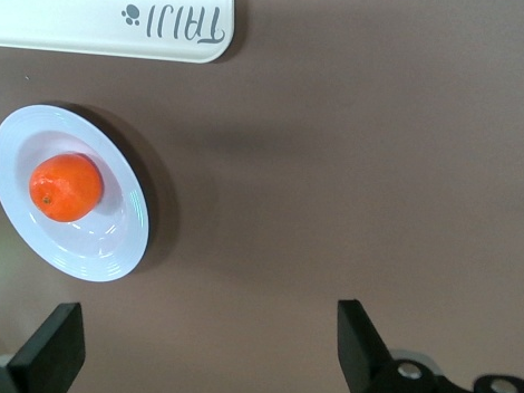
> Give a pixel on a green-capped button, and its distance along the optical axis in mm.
I don't see any green-capped button in this image.
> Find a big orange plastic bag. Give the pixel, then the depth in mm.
This photo doesn't show any big orange plastic bag.
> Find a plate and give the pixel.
(122, 255)
